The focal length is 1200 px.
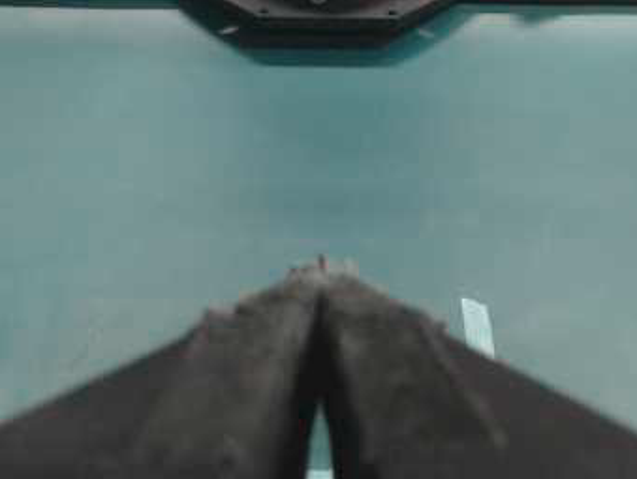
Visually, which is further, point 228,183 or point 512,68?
point 512,68

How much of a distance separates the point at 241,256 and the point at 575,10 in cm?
38.4

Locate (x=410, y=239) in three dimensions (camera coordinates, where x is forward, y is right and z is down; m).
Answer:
(0.604, 0.046, 0.000)

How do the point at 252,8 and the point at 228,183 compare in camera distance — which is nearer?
the point at 228,183

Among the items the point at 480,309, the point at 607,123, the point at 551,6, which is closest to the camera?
the point at 480,309

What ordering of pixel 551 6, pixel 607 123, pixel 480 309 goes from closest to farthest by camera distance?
pixel 480 309, pixel 607 123, pixel 551 6

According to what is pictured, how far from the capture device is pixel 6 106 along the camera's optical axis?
2.340ft

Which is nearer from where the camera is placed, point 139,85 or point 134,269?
point 134,269

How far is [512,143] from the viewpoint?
0.688m

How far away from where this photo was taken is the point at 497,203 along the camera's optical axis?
63.4 cm

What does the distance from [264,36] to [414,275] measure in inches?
11.19

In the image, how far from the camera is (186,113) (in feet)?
2.326

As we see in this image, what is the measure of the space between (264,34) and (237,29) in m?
0.020

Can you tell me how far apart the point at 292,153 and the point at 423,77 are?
0.130 m

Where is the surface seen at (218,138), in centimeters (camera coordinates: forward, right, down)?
(68.4, -5.7, -5.8)

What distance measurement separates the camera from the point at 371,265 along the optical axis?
0.583 m

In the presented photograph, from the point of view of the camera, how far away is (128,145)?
0.675 metres

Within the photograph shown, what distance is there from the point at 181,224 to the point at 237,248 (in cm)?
3.6

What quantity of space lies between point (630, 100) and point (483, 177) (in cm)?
14.2

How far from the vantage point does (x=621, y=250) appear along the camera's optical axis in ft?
1.968

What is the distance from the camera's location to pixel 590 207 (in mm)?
632

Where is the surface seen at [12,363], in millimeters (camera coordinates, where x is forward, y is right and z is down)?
(517, -133, 54)

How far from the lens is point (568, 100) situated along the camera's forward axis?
0.736 m
